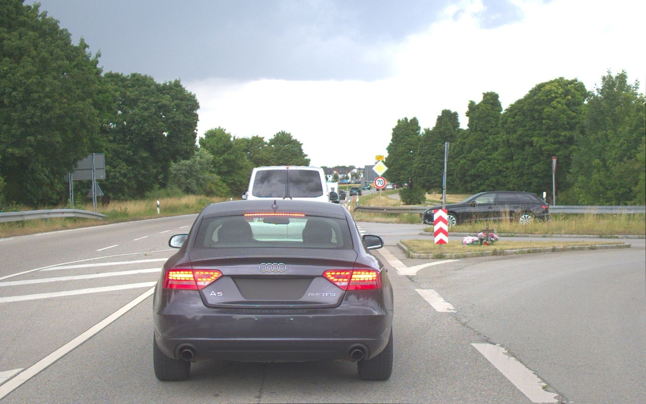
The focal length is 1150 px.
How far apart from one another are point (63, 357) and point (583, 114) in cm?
6950

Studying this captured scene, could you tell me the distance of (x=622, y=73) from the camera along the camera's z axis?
232 ft

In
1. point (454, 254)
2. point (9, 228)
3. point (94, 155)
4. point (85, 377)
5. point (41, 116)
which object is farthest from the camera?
point (94, 155)

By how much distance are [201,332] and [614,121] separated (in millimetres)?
65351

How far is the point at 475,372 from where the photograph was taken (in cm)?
953

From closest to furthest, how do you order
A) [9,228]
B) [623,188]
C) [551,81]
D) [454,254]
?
1. [454,254]
2. [9,228]
3. [623,188]
4. [551,81]

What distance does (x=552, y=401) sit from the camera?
816cm

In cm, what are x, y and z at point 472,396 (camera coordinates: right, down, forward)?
(111, 144, 843)

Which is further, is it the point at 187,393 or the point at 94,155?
the point at 94,155

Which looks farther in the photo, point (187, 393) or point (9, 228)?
point (9, 228)

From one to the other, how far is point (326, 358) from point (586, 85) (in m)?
73.1

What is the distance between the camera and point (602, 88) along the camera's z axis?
7132cm

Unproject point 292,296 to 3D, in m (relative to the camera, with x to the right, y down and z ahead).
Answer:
(-0.19, 0.67, 7.93)

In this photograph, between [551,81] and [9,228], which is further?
[551,81]

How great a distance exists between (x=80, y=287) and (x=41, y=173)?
43.2m

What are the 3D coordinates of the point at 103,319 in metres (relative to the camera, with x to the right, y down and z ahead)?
(-2.49, 1.38, 13.21)

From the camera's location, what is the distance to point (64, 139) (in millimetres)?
49720

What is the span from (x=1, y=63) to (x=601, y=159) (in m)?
36.5

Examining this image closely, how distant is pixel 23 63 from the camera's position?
49.5m

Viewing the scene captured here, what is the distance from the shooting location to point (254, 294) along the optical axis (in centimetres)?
784

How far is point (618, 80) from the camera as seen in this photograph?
69.8m

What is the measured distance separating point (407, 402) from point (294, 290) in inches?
46.8

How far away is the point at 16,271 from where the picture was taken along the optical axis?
20196 mm
